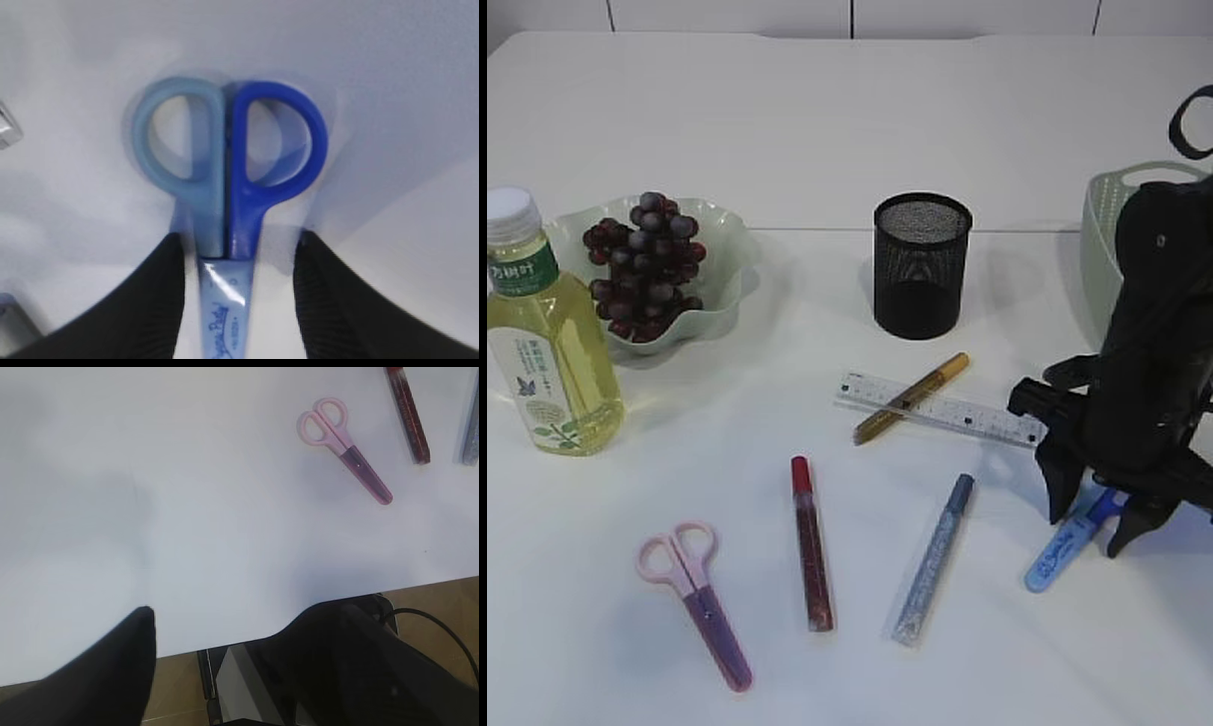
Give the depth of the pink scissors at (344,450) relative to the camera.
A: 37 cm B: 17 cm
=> A
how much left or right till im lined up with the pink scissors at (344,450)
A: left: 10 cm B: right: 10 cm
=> B
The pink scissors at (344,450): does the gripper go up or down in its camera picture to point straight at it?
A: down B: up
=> B
